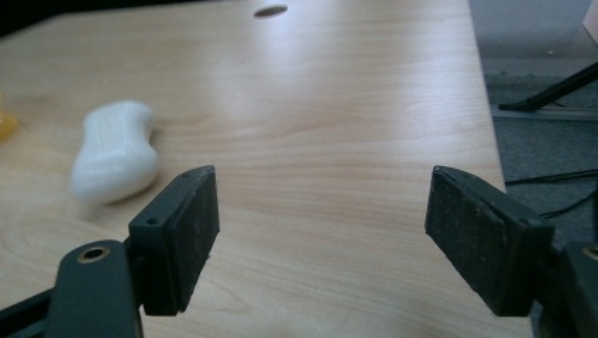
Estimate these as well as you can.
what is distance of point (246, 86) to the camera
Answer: around 26.9 cm
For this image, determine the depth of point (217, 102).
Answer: around 25.7 cm
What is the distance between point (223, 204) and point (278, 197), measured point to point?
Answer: around 3.1 cm
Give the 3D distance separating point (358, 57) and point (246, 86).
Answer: around 10.6 cm
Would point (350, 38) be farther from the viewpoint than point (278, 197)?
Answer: yes
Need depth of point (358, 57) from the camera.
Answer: around 27.9 cm
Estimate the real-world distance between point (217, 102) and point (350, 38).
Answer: around 15.4 cm
